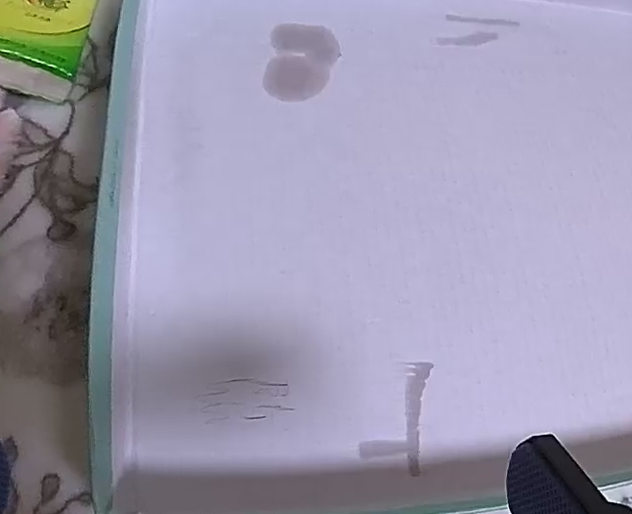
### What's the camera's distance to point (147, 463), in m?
0.177 m

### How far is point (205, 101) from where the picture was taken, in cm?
23.3 cm

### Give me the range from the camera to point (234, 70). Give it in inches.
9.5 in

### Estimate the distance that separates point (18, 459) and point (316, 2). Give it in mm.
228 mm

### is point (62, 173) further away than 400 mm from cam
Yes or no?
No

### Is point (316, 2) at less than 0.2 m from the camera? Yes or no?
No

